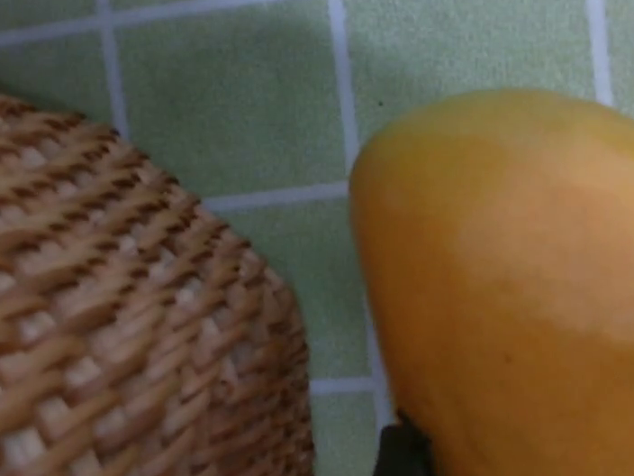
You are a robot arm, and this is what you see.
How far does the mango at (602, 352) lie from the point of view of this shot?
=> 3.9in
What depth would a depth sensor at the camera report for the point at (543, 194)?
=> 4.1in
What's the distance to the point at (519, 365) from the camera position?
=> 4.0in
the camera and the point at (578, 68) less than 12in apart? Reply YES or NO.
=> YES
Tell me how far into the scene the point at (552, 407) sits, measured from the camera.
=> 3.9in
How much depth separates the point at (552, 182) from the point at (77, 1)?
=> 2.8in
